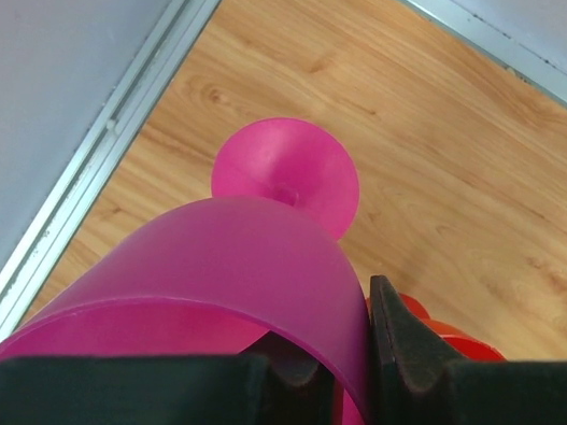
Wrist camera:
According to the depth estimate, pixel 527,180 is 37.2 cm from the camera.
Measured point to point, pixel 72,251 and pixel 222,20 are 22.4 cm apart.
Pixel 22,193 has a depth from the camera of 41.9 cm.
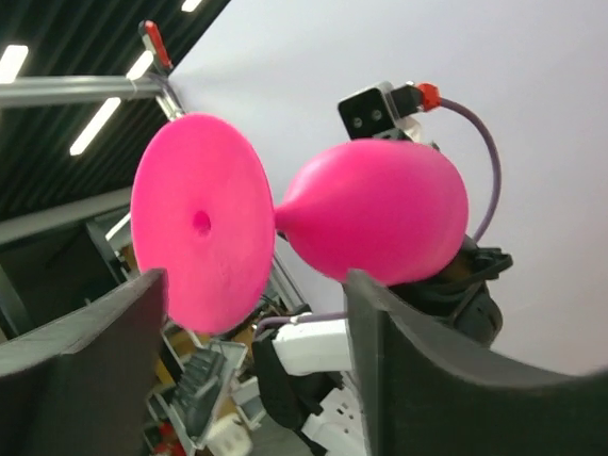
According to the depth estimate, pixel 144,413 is 10.7 cm from the camera.
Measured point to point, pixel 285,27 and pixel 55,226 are 419.3 cm apart.
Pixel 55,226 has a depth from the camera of 422.3 cm.
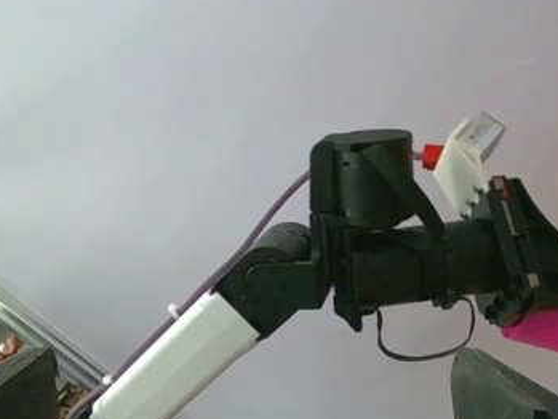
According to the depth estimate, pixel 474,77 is 76.7 cm from the camera.
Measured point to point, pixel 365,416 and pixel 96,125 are 51.2 cm apart.
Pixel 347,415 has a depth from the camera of 89.4 cm.
